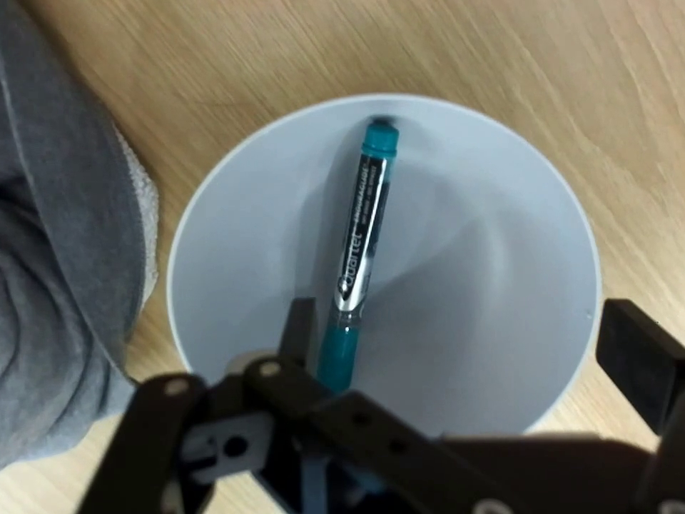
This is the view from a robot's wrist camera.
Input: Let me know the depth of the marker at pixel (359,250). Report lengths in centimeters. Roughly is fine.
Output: 24 centimeters
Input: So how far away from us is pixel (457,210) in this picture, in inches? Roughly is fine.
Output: 10 inches
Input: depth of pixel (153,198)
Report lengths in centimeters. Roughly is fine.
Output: 24 centimeters
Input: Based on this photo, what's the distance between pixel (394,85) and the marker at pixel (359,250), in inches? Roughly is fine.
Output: 3 inches
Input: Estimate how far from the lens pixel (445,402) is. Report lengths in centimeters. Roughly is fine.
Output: 26 centimeters
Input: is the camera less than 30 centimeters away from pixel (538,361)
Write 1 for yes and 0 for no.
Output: 1
